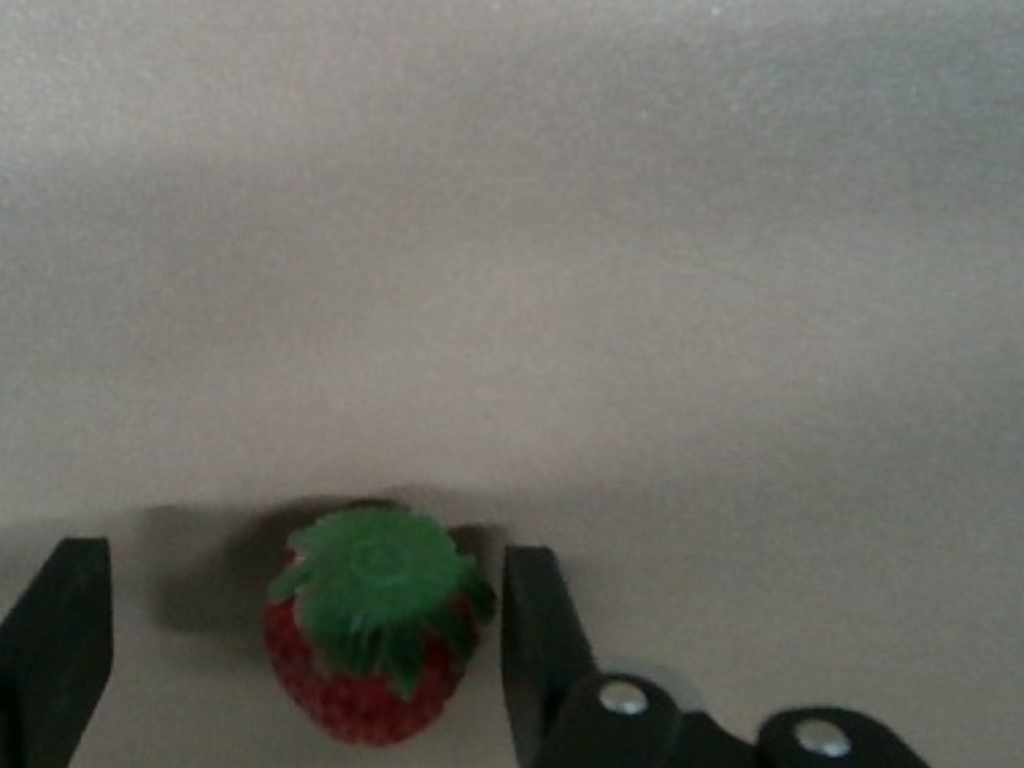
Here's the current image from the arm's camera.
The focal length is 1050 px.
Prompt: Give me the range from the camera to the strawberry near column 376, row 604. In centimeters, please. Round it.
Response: 14 centimeters

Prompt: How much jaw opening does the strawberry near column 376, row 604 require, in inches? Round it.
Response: 1 inch

